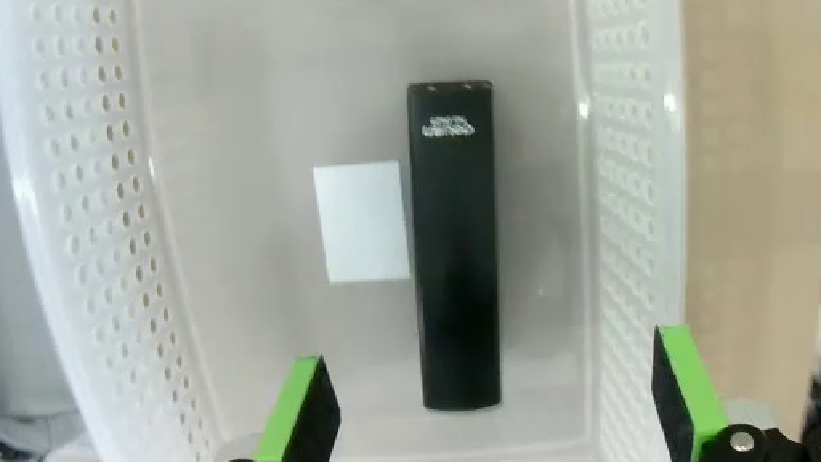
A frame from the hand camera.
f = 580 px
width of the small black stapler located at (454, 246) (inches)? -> 1.1
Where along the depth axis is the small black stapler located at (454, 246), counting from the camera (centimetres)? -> 19.2
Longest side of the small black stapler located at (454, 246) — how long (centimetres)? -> 11.3
